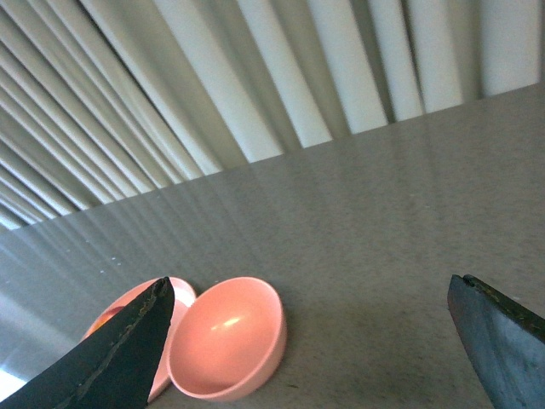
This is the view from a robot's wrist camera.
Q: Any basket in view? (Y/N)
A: N
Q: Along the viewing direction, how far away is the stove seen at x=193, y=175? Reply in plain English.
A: I can't find the stove in this picture.
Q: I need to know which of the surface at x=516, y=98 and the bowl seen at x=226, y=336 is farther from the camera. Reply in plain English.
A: It would be the surface at x=516, y=98.
